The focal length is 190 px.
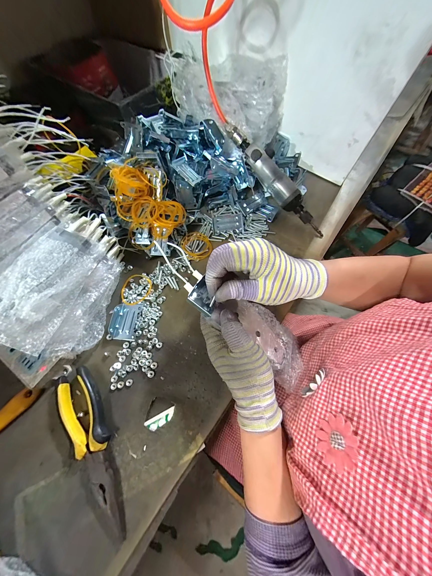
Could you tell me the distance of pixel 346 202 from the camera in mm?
406

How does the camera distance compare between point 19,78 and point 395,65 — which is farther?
point 19,78

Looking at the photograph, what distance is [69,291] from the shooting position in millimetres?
252

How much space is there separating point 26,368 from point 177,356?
0.200 meters

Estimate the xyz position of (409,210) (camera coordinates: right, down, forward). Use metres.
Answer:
(0.805, -0.323, 0.795)

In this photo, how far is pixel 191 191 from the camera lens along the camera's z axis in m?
0.389

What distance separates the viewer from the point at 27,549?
207mm

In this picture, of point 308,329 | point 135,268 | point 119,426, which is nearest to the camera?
point 119,426

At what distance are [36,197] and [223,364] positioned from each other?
33.5 cm

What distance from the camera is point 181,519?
768 mm

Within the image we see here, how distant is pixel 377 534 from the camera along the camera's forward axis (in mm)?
125

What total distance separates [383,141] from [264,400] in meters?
0.692

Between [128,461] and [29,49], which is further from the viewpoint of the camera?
[29,49]

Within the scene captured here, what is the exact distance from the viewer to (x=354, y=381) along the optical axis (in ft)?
0.574

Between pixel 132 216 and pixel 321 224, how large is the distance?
36.6 cm

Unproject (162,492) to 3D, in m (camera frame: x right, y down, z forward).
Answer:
(-0.063, 0.242, 0.226)

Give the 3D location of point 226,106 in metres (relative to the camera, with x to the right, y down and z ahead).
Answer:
(0.019, -0.334, 0.352)

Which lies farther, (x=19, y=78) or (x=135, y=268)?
(x=19, y=78)

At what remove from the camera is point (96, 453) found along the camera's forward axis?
23.3cm

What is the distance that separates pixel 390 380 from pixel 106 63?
2.505 feet

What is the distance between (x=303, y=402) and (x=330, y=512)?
8.0 centimetres

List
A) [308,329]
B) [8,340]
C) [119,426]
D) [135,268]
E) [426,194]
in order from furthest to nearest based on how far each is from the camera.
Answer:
[426,194]
[308,329]
[135,268]
[119,426]
[8,340]

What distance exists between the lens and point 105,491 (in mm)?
222
